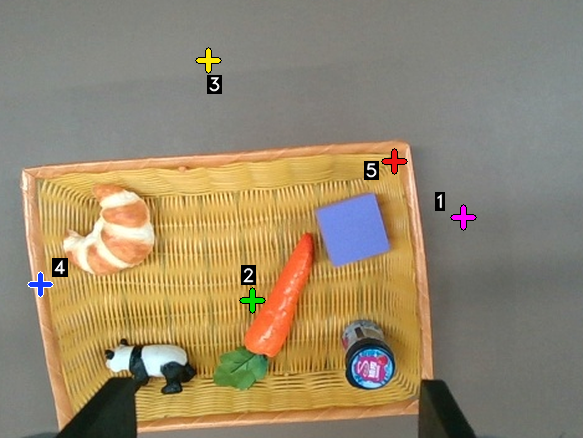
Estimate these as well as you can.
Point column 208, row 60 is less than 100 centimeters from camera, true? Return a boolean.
True
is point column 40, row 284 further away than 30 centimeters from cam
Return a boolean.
True
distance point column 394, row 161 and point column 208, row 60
Point column 394, row 161 and point column 208, row 60 sit about 23.7 centimeters from each other.
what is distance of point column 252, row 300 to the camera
The photo places point column 252, row 300 at a depth of 55.4 centimeters.
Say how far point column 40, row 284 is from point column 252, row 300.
As the crow flies, point column 40, row 284 to point column 252, row 300 is 22.2 centimeters.
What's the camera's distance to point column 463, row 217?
Relative to the camera, point column 463, row 217 sits at a depth of 54.6 centimeters.
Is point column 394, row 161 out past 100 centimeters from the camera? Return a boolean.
False
